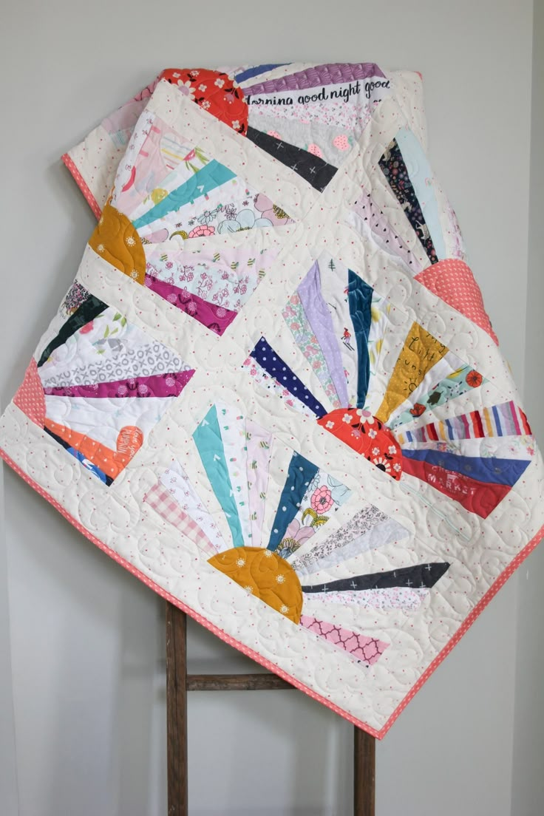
Physically, out of the purple fabric strip located at x=128, y=387 and the orange quarter circle located at x=263, y=578, the larger is the purple fabric strip.
The maximum extent of the red floral quarter circle located at x=212, y=94 is roughly 14 centimeters.
Along its longest axis, the lavender fabric piece located at x=323, y=330 measures 21 centimeters.
